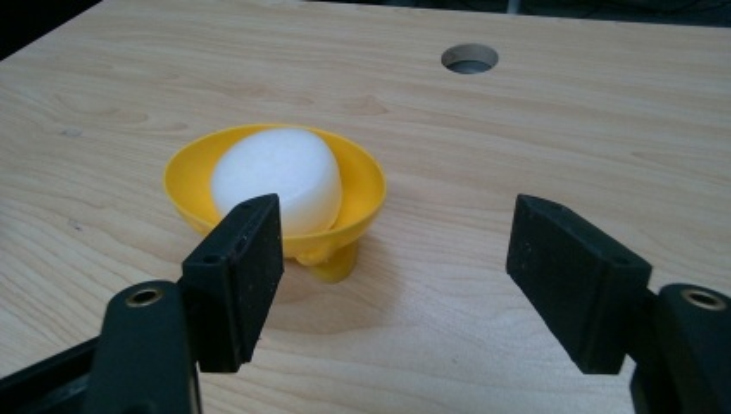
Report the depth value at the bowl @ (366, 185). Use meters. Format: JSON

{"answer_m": 0.196}

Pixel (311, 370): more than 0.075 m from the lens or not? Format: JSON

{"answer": true}

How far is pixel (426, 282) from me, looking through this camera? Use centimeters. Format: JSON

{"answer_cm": 20.6}

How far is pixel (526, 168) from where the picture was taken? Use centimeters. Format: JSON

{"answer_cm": 24.8}

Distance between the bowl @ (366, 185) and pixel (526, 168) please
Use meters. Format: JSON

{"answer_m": 0.120}

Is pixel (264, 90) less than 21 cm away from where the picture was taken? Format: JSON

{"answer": false}

